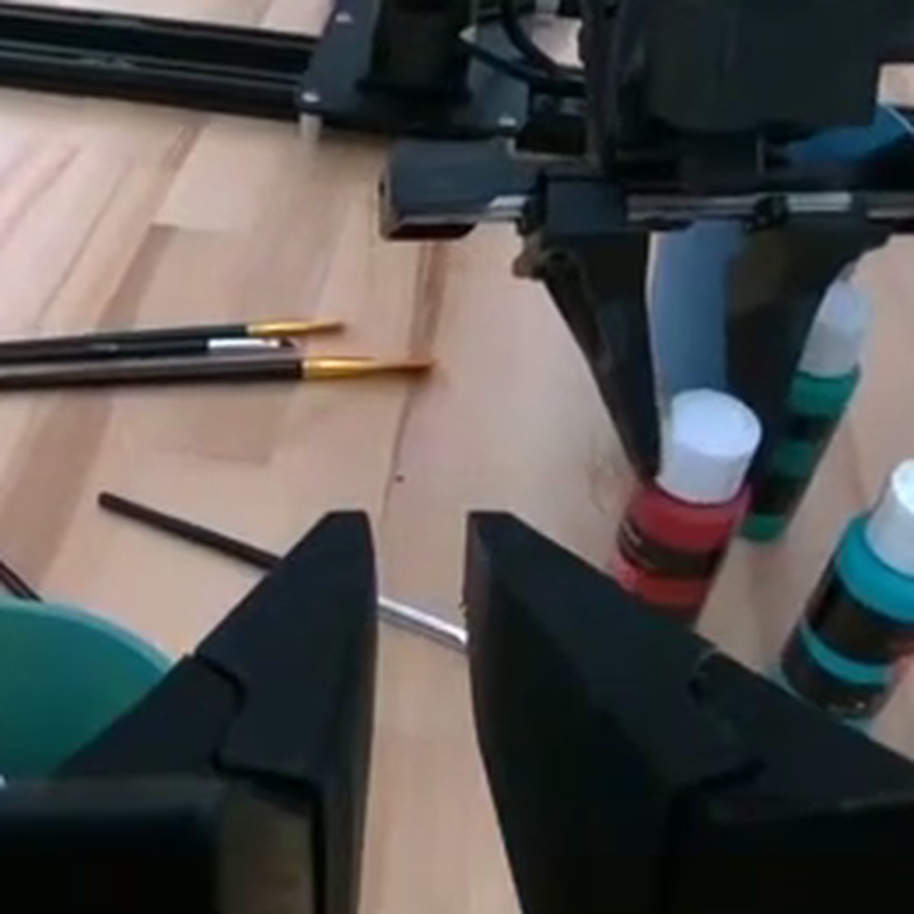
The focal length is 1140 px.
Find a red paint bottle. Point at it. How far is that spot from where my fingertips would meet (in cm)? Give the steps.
Where the fingertips would meet: at (422, 572), depth ~ 11.0 cm
Red paint bottle: at (684, 509), depth ~ 33.8 cm
Forward = object depth - fingertip depth = 33.8 - 11.0 = 22.8 cm
Right of the fingertips ~ 9.9 cm
Down from the fingertips ~ 2.1 cm
Straight-line distance = sqrt(forward**2 + right**2 + down**2) = sqrt(22.8**2 + 9.9**2 + 2.1**2) = 24.9 cm
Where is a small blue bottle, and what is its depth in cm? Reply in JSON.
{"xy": [894, 576], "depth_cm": 31.4}
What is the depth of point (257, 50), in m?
0.680
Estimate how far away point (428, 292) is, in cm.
52.8
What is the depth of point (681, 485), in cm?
33.3
